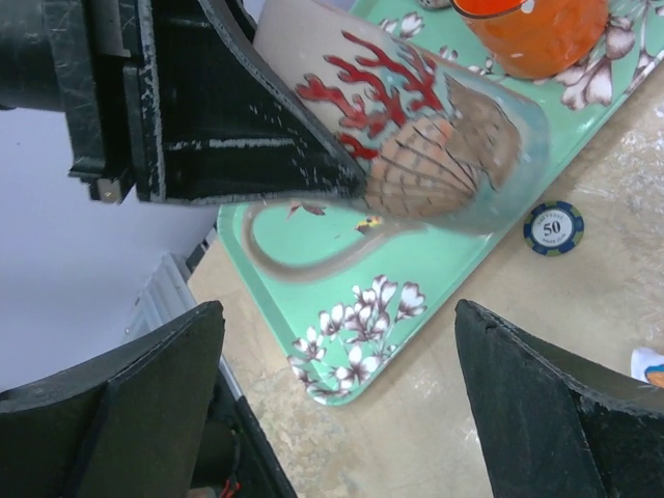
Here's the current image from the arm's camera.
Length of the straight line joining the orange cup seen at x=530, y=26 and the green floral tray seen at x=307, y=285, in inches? 11.3
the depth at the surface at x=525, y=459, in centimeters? 9.5
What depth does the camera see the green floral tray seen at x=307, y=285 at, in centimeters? 45.0
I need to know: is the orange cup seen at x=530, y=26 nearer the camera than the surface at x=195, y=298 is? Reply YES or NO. YES
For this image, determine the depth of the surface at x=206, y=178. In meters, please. 0.170
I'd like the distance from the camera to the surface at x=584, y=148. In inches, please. 12.3
